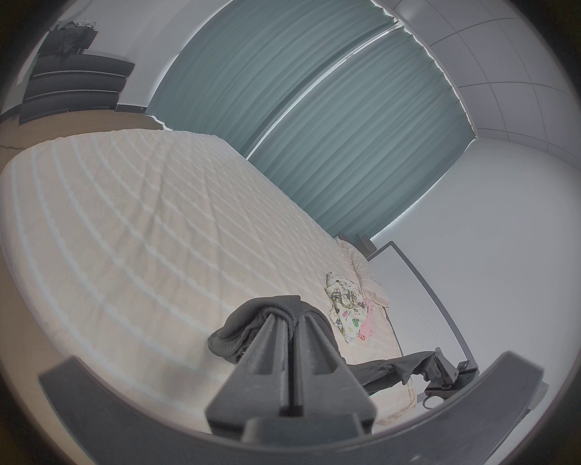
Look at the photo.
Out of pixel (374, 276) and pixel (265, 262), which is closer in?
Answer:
pixel (265, 262)
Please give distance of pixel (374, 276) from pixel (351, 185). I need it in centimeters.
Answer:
99.4
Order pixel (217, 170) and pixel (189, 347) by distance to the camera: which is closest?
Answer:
pixel (189, 347)
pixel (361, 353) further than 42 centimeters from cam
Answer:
Yes.
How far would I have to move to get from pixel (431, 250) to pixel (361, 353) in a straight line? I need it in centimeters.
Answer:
121.4
